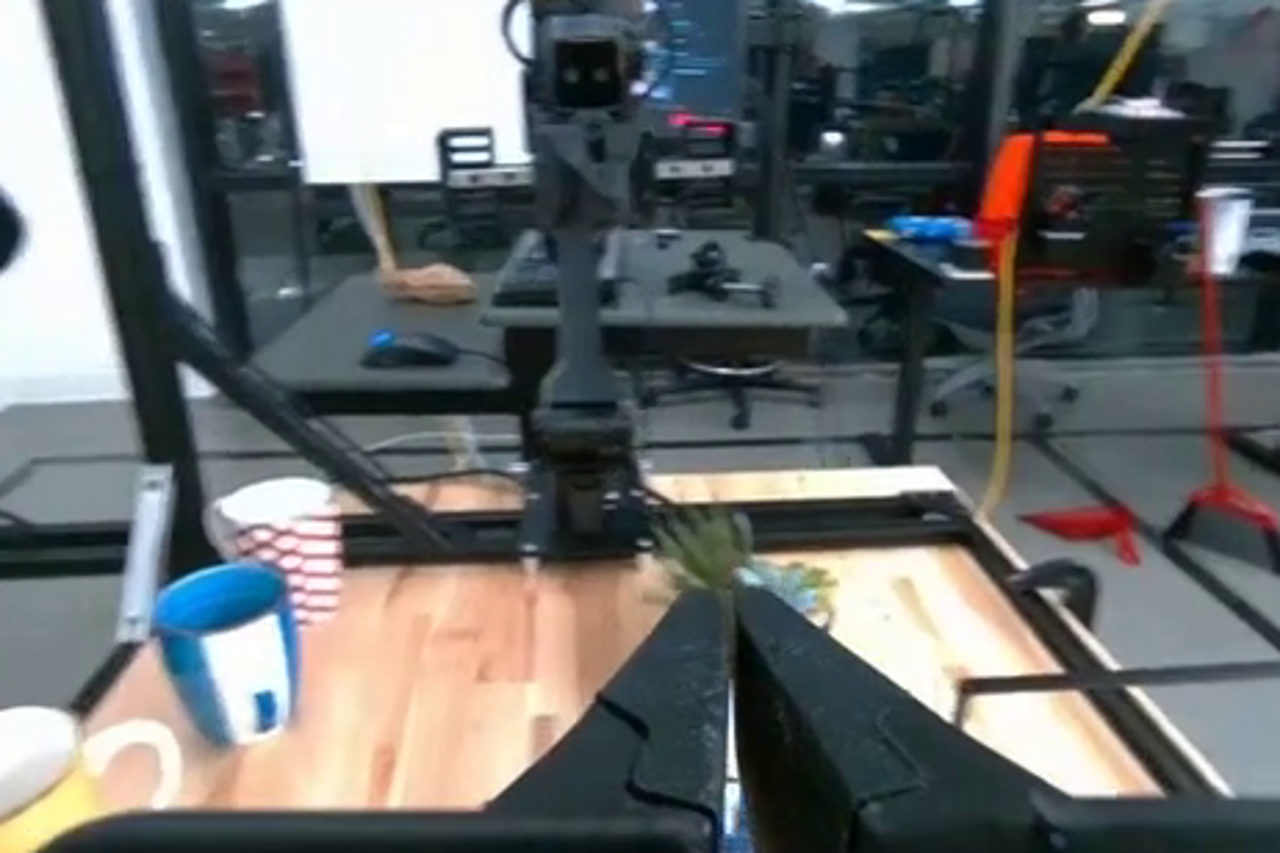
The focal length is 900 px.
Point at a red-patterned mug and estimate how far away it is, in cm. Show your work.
Location: (275, 519)
Edges: (225, 557), (341, 547)
Apparent span = sqrt((341 - 225)^2 + (557 - 547)^2) = 116 px
Actual span: about 8.6 cm
Depth = focal length * actual span / apparent span = 900 * 8.6 / 116 = 66.7 cm
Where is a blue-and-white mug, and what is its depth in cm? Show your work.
Location: (236, 674)
Edges: (214, 569), (248, 740)
Apparent span = sqrt((248 - 214)^2 + (740 - 569)^2) = 174 px
Actual span: about 11.7 cm
Depth = focal length * actual span / apparent span = 900 * 11.7 / 174 = 60.5 cm
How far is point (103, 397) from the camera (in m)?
3.433
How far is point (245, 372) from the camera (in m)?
0.767
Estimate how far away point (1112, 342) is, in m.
3.896
